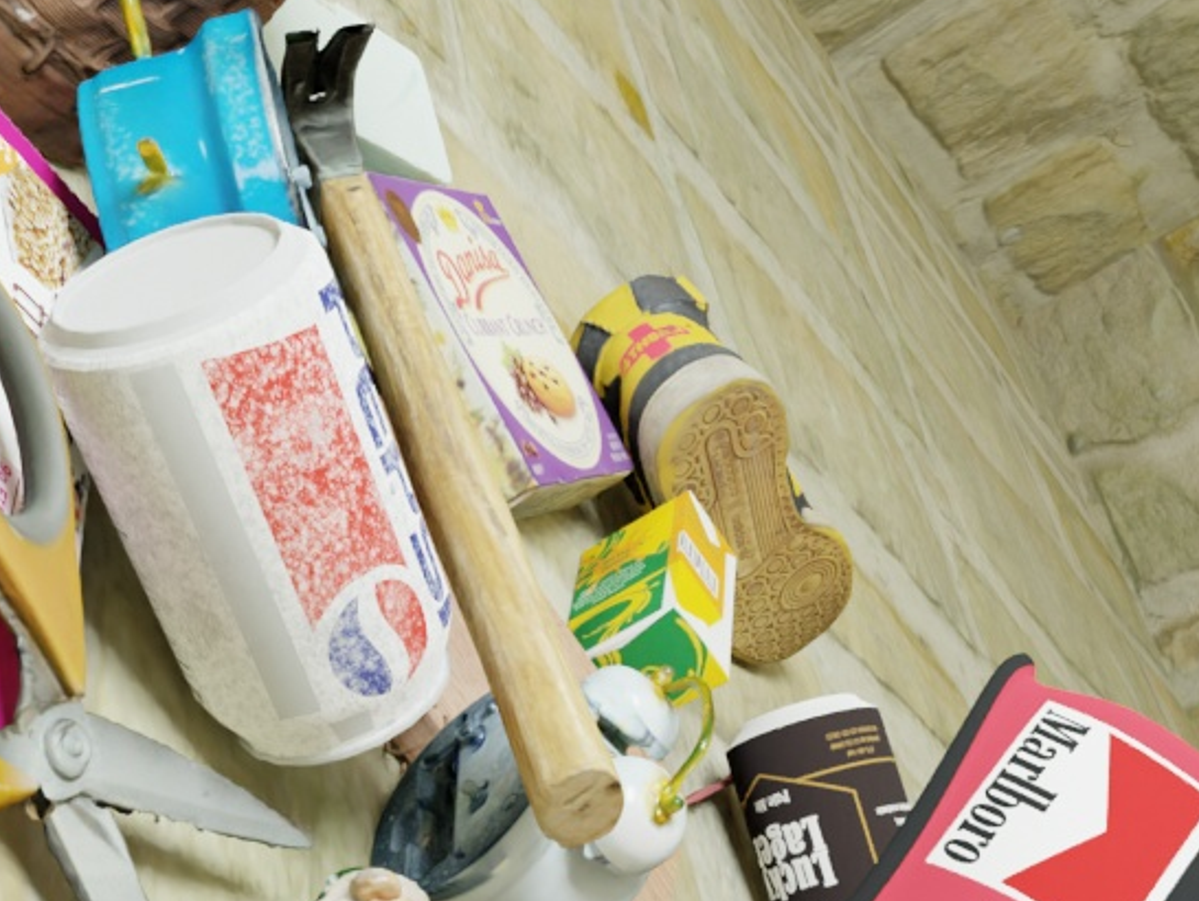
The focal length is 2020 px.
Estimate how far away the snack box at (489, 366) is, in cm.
85.9
